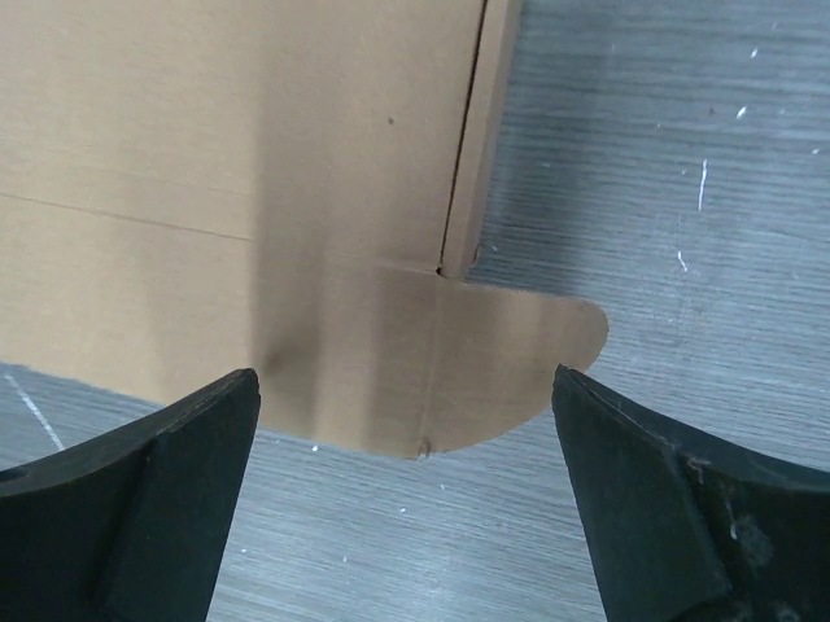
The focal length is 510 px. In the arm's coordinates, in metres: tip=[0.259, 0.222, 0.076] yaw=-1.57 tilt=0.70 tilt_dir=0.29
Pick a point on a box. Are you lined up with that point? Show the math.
Box: pixel (234, 169)
Going straight down, the gripper lands at: (400, 377)
Error right in the picture ≈ -0.045 m
Error up in the picture ≈ 0.059 m
Picture right, in the arm's axes = (cos(yaw), sin(yaw)) = (cos(-1.57), sin(-1.57)) = (0.001, -1.000)
Picture up, in the arm's axes = (-sin(yaw), cos(yaw)) = (1.000, 0.001)
Move = error right × picture right + error up × picture up = -0.045 × (0.001, -1.000) + 0.059 × (1.000, 0.001) = (0.059, 0.045) m
Target = tip + move = (0.259, 0.222) + (0.059, 0.045) = (0.318, 0.267) m
Length of the move = √(0.059² + 0.045²) = 0.074 m
Lined up (within 0.02 m)? 0.074 ≥ 0.02, so no
